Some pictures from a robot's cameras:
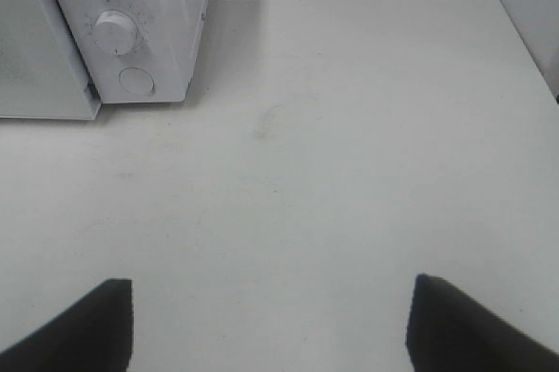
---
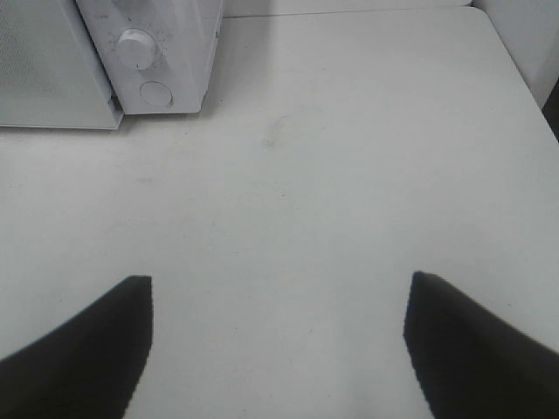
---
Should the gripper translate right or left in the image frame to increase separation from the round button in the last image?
Right

